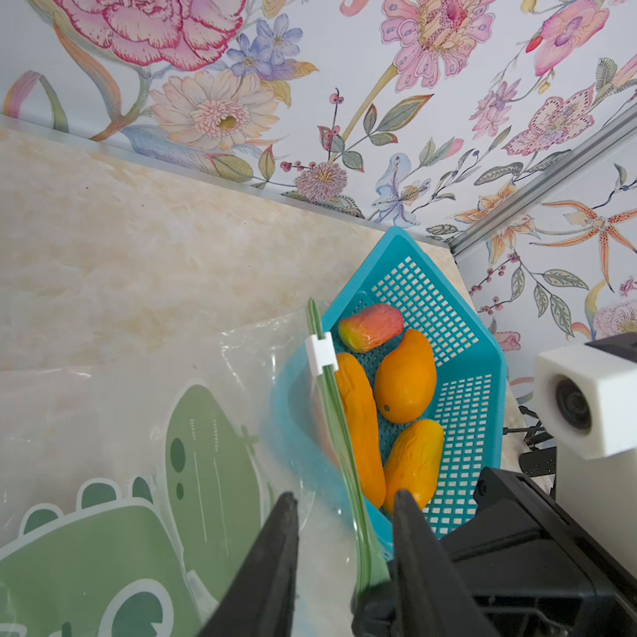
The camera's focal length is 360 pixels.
The camera's distance to the mango located at (x=375, y=324) comes out to 477 millimetres.
distance from the mango located at (x=375, y=324) to the basket located at (x=400, y=280) is roughly 105 millimetres
The breadth of the mango located at (x=375, y=324) is about 50 millimetres.
